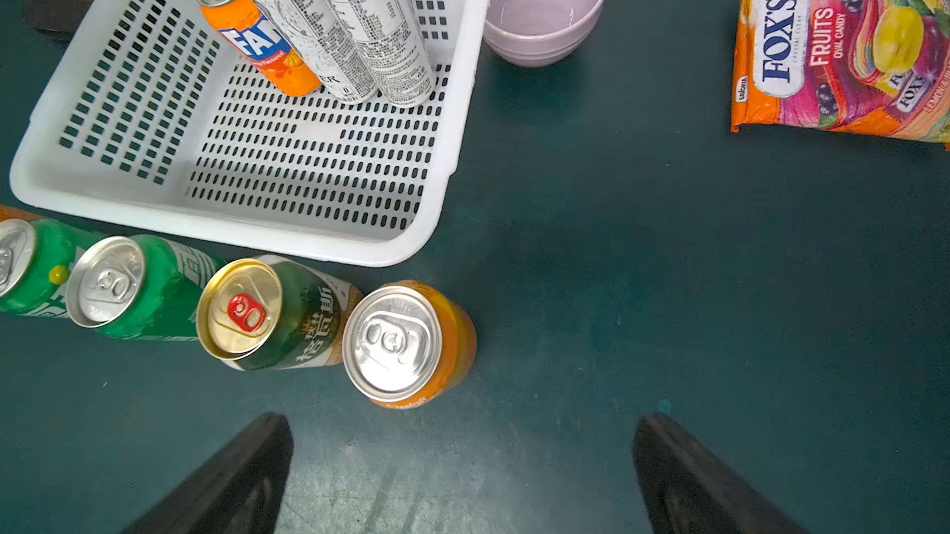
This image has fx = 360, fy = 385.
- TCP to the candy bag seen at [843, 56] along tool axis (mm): 259
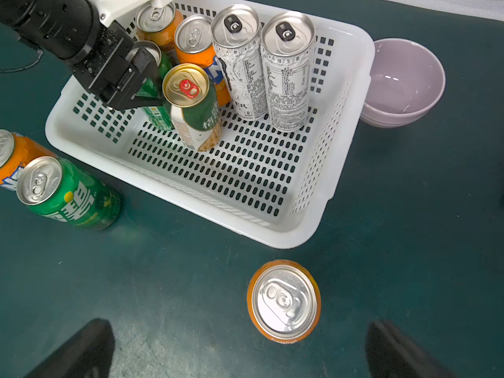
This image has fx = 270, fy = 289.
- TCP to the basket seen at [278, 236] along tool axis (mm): 144
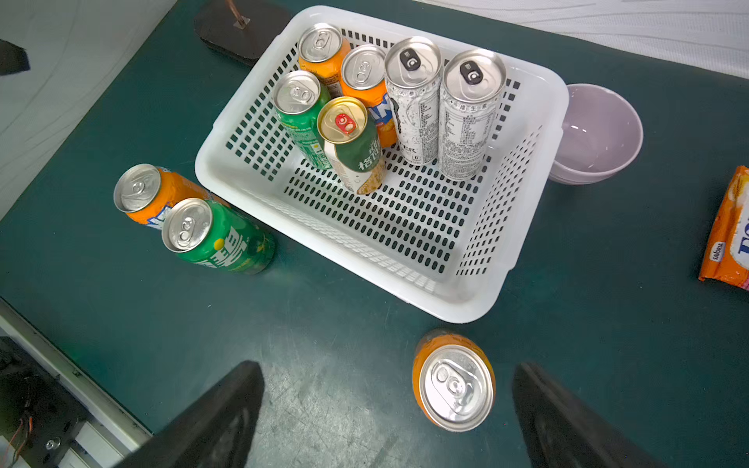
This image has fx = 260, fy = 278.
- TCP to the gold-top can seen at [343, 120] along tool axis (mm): 230
